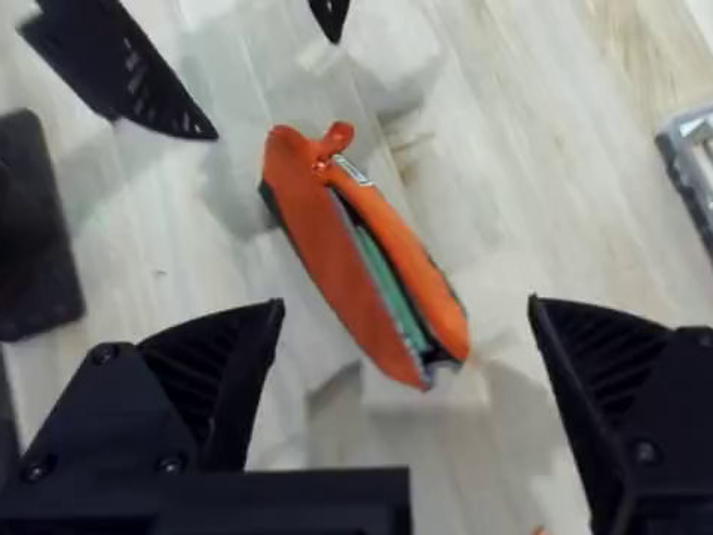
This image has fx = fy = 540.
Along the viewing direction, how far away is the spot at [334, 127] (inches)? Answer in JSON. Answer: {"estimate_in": 15.1}
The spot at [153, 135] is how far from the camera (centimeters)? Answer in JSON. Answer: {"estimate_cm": 50.8}
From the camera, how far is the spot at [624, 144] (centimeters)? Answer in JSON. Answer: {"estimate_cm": 47.4}
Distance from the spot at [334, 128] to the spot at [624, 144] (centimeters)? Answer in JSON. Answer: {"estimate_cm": 27.4}
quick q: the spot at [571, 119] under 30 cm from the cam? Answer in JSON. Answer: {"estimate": false}
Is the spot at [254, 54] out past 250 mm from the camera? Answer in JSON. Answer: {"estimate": true}
